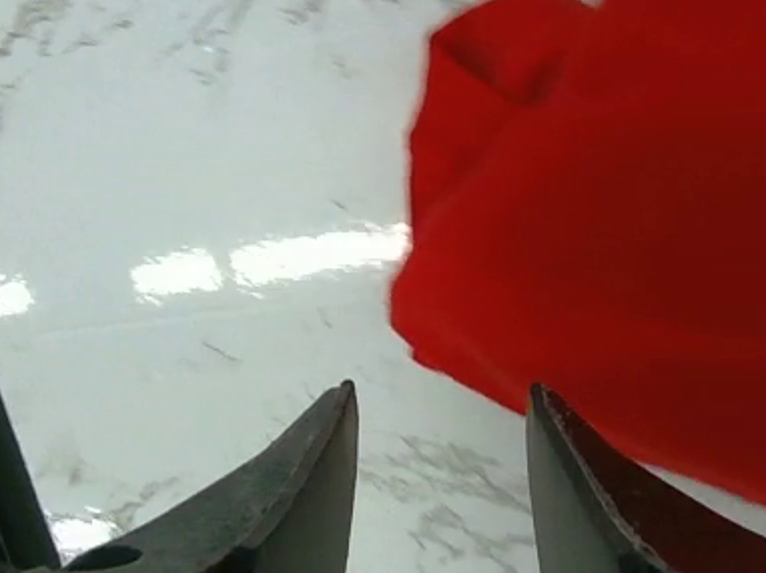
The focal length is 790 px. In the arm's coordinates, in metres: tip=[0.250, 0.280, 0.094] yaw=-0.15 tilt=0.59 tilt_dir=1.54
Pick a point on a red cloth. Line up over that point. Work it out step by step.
Red cloth: at (762, 203)
Spot straight below the gripper: (463, 297)
Error right in the picture ~ 0.072 m
Error up in the picture ~ 0.033 m
Picture right, in the arm's axes = (cos(yaw), sin(yaw)) = (cos(-0.15), sin(-0.15)) = (0.989, -0.149)
Picture up, in the arm's axes = (-sin(yaw), cos(yaw)) = (0.149, 0.989)
Move = error right * picture right + error up * picture up = 0.072 * (0.989, -0.149) + 0.033 * (0.149, 0.989) = (0.076, 0.022) m
Target = tip + move = (0.250, 0.280) + (0.076, 0.022) = (0.326, 0.302) m
Distance to move = sqrt(0.076**2 + 0.022**2) = 0.079 m
Lined up already (within 0.02 m)? 0.079 >= 0.02, so no
